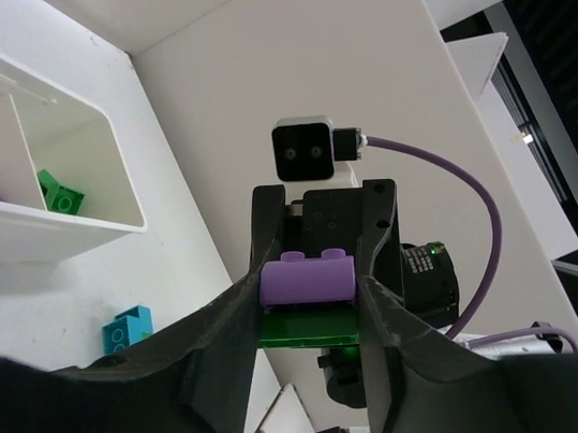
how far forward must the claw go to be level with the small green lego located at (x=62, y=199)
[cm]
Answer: 19.4
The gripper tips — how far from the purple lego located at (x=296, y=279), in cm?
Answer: 0.8
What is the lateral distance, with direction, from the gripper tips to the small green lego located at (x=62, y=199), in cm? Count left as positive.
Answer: 24.6
